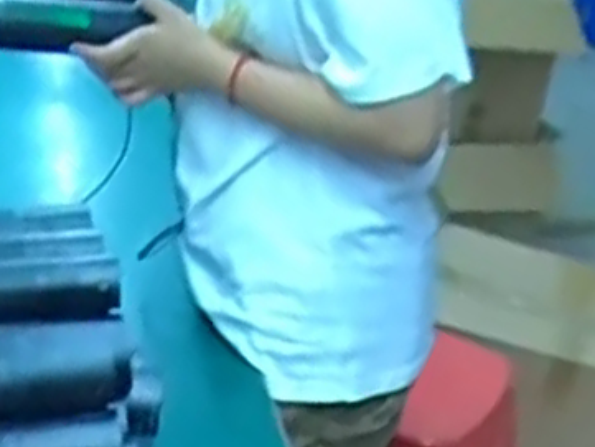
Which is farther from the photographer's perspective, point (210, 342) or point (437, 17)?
point (210, 342)

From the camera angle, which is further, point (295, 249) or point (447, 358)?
point (447, 358)

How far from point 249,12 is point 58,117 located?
1613 millimetres

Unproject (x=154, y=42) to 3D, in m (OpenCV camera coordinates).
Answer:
(-0.135, -0.171, 1.022)

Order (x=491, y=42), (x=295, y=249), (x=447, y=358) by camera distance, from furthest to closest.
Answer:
1. (x=491, y=42)
2. (x=447, y=358)
3. (x=295, y=249)

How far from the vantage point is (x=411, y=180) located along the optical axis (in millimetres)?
1063

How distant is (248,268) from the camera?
42.41 inches

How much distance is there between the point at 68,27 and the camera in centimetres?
103.7

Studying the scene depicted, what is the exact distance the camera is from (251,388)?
3.578ft

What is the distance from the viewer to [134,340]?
105.2 cm

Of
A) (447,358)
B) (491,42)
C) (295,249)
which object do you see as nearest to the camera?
(295,249)

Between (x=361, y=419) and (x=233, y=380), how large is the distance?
0.456ft

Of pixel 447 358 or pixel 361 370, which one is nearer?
pixel 361 370

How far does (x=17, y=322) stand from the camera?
1.027 meters

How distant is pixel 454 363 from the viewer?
1.731m

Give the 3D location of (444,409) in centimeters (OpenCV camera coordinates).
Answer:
(24.3, 30.8, 177.1)

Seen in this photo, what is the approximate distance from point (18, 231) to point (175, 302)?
0.180m

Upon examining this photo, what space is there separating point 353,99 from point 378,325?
0.236 metres

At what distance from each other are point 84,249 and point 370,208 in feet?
0.930

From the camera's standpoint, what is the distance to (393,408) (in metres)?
1.115

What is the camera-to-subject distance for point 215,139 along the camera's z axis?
1.099 m

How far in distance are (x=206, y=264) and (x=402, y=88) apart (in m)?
0.303

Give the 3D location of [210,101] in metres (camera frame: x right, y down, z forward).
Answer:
(-0.087, -0.121, 1.077)
